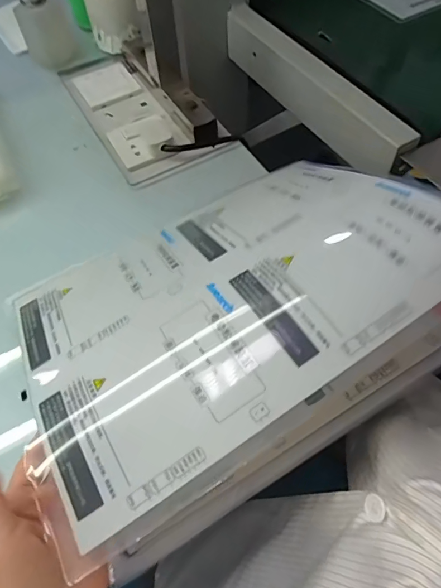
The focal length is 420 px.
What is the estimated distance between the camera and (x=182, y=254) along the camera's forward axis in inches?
16.00

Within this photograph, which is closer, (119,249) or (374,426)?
(374,426)

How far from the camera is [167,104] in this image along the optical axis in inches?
25.02

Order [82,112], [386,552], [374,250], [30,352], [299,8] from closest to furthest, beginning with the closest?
[386,552], [374,250], [30,352], [82,112], [299,8]

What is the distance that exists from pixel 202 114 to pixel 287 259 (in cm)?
33.5

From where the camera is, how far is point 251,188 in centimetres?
46.8

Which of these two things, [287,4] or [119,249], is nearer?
[119,249]

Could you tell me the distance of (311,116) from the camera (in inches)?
25.31

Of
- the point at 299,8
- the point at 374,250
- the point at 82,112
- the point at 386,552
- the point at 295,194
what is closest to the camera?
the point at 386,552

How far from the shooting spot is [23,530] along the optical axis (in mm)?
257

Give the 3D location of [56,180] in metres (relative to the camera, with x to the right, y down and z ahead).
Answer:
(-0.245, -0.169, 0.619)

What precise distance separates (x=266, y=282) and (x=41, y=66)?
0.603m

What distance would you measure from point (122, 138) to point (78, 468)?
470 mm

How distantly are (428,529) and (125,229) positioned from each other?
0.567 meters

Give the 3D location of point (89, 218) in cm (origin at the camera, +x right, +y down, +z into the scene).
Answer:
(-20.7, -11.9, 65.8)

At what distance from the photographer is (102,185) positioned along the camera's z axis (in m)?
0.642

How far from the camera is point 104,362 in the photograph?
1.103ft

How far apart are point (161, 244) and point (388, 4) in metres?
0.665

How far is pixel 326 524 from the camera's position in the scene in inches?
13.38

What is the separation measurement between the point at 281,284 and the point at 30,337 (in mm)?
238

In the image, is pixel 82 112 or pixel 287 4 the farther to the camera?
pixel 287 4

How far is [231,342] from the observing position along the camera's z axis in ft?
1.023

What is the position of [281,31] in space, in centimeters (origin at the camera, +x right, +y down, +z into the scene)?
(9.9, -42.6, 67.3)
